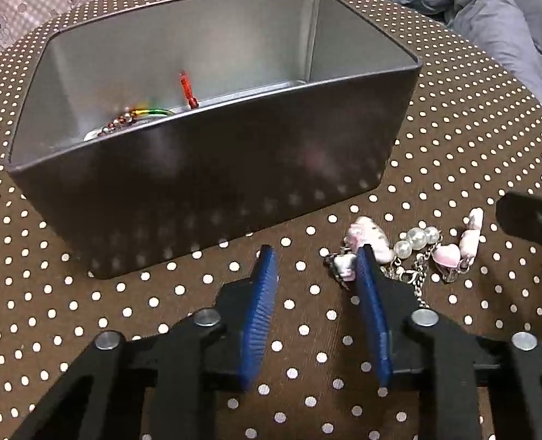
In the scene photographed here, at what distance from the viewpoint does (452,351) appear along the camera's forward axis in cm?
6.1

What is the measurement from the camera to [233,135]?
93 millimetres

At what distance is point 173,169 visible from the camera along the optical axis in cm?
9.5

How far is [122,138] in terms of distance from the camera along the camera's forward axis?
0.258ft

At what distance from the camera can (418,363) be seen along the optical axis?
0.064m

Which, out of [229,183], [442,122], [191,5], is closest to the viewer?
[229,183]

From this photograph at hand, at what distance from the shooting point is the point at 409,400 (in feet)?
0.334

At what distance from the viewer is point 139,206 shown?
0.101 meters

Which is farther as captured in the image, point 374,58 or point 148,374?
point 374,58

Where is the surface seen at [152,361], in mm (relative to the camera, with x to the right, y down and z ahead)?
(-29, 34, 72)

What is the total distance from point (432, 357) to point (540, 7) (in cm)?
145.0

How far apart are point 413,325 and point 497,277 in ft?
0.293

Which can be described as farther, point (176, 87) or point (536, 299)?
point (176, 87)

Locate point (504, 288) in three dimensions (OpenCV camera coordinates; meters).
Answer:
(0.104, 0.035, 0.124)

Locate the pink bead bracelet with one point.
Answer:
(417, 243)

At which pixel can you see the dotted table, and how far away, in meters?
(448,108), 0.194 meters

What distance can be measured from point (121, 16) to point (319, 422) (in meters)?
0.185

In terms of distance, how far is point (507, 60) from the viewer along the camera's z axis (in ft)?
1.766

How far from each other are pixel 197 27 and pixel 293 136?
0.304 feet

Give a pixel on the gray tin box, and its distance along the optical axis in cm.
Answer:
(216, 174), 10.4 cm
